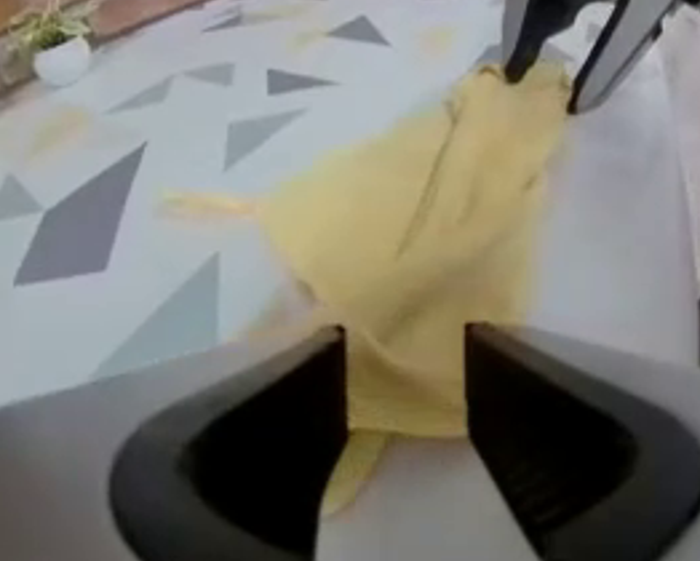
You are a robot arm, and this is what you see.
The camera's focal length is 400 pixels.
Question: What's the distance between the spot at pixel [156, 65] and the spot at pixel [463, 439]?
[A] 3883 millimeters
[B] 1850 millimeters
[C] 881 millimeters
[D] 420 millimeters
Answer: [D]

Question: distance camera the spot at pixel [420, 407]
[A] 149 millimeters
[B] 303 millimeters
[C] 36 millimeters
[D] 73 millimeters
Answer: [A]

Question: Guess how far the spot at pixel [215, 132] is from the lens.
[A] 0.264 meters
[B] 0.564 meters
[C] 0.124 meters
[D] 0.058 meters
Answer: [A]

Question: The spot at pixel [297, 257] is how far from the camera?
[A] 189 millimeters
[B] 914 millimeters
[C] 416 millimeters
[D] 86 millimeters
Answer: [A]

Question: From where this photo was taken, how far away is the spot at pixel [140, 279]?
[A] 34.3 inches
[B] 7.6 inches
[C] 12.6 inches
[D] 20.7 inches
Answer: [B]

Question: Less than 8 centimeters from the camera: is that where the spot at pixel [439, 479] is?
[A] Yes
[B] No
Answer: [B]

